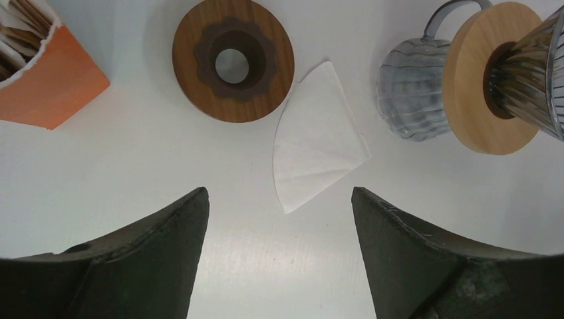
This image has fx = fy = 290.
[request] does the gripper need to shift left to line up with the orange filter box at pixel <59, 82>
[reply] yes
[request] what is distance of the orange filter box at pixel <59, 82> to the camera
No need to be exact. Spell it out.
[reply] fourteen centimetres
